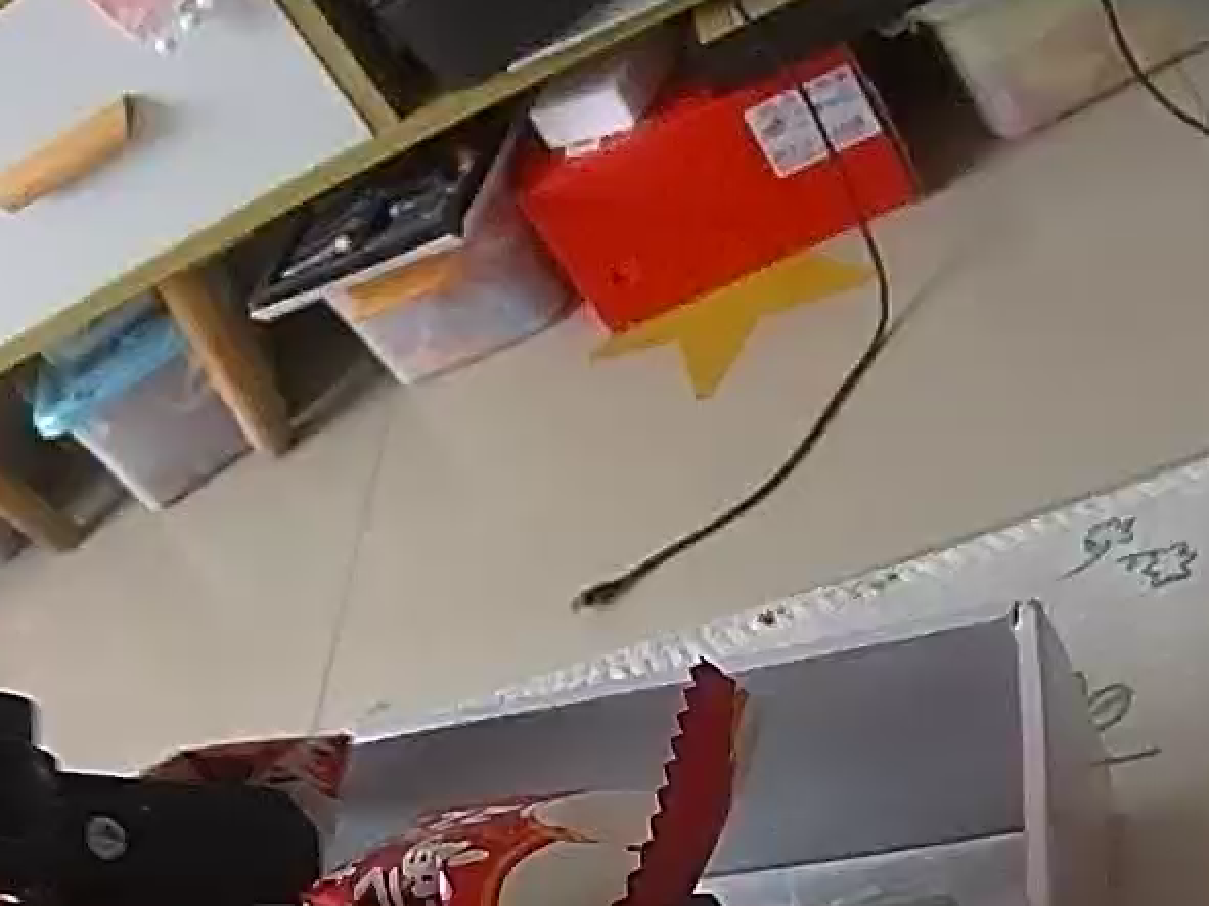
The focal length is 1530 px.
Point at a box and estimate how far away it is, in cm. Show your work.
Pixel: (714, 187)
Edge pixels: (548, 251), (876, 106)
Apparent size = sqrt((876 - 548)^2 + (251 - 106)^2) = 359 px
Physical size: about 21.8 cm
Depth = focal length * physical size / apparent size = 1530 * 21.8 / 359 = 92.9 cm
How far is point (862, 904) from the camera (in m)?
0.19
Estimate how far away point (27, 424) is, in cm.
116.3
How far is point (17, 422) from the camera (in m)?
1.16
